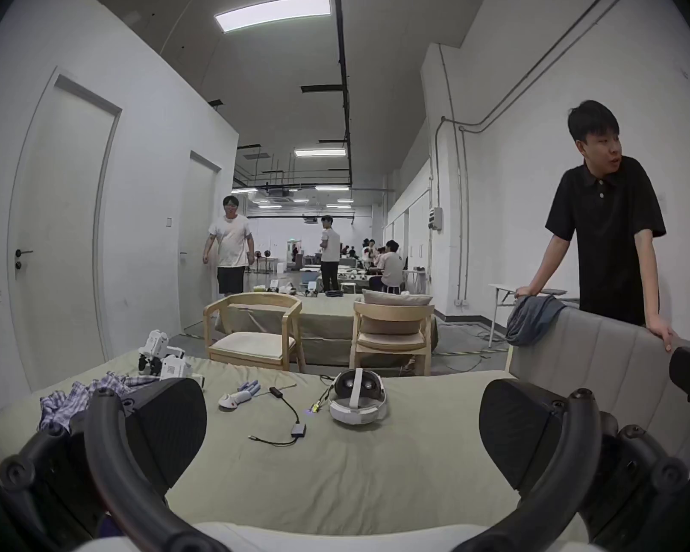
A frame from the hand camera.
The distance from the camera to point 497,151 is 2.9 metres.
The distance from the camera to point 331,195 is 7.6 metres.
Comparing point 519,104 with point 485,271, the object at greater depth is point 485,271.
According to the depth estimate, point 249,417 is 0.7 metres from the camera.
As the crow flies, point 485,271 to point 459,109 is 2.9 metres.
